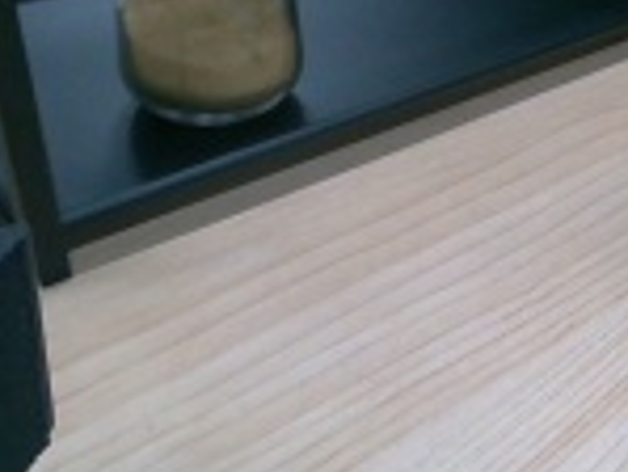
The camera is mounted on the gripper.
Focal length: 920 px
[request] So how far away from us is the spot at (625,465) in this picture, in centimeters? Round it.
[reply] 22 cm.
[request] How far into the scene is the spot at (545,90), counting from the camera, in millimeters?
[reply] 382 mm.
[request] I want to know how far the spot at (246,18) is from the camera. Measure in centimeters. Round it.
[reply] 31 cm.
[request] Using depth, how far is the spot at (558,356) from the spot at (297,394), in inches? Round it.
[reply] 3 in.
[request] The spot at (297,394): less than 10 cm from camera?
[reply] No.
